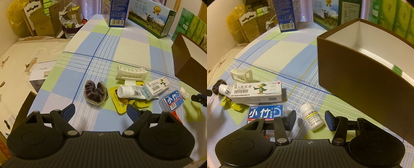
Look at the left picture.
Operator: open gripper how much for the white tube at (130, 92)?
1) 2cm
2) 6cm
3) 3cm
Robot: 3
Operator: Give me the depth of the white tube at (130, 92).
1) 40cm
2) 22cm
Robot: 2
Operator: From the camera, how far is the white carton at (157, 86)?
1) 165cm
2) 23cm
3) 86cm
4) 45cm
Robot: 2
